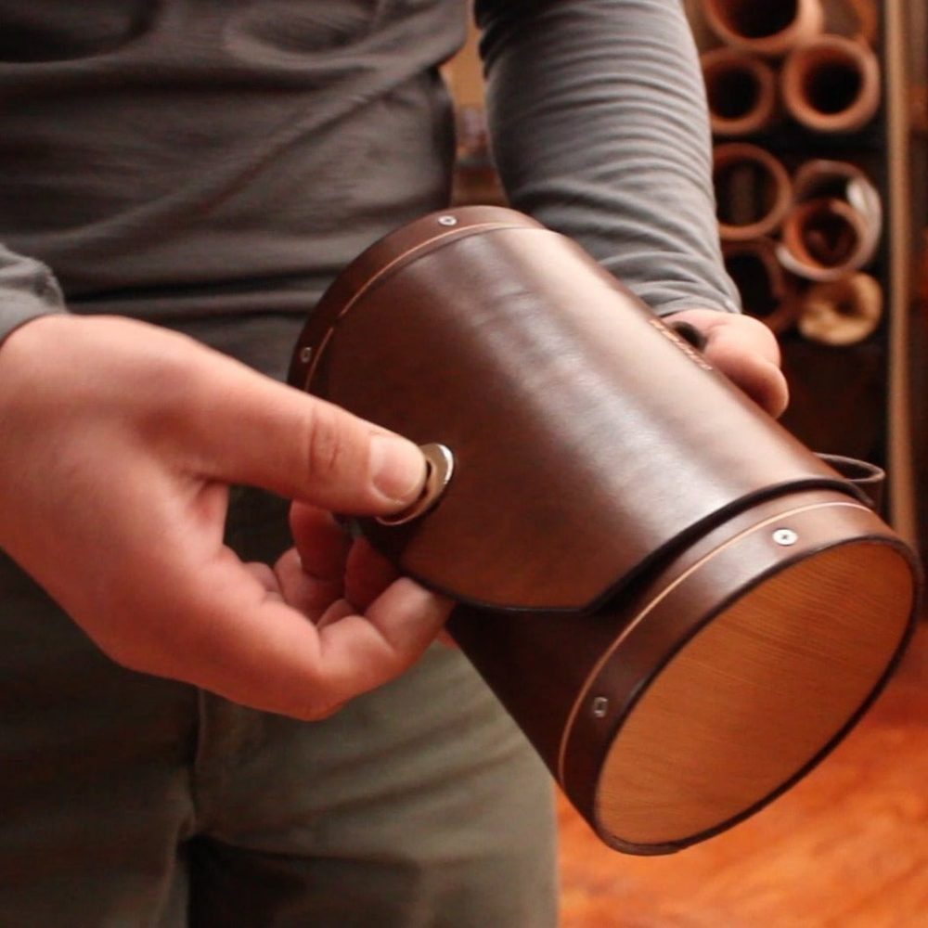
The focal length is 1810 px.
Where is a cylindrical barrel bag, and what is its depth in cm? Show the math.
Location: (611, 527)
Edge pixels: (383, 239), (805, 768)
Apparent size = √((805 − 383)² + (768 − 239)²) = 677 px
Physical size ≈ 17.4 cm
Depth = focal length × physical size ÷ apparent size = 1810 × 17.4 ÷ 677 = 46.5 cm
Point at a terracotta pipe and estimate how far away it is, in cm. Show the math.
Location: (831, 222)
Edge pixels: (816, 280), (845, 161)
Apparent size = √((845 − 816)² + (280 − 161)²) = 122 px
Physical size ≈ 11.5 cm
Depth = focal length × physical size ÷ apparent size = 1810 × 11.5 ÷ 122 = 170.6 cm
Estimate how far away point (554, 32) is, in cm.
65.6
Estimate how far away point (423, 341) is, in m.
0.50
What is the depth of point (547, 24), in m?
0.66
